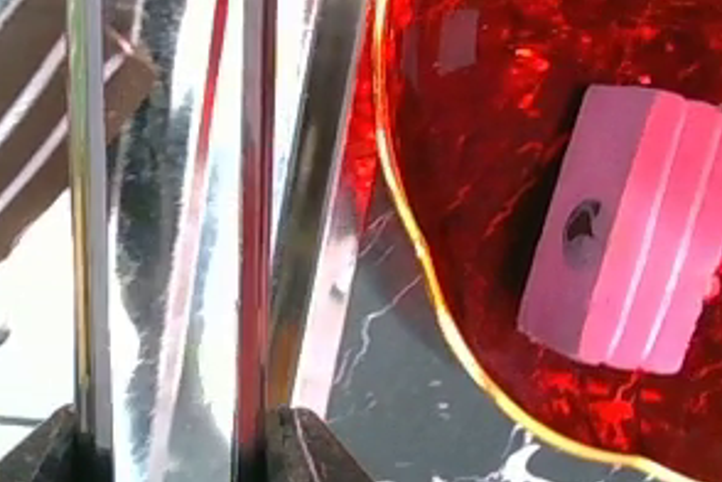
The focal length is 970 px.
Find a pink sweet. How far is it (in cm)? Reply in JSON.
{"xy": [634, 232], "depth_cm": 22.5}
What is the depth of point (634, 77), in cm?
24.6
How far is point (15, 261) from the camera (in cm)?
24.8
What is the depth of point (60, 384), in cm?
26.3
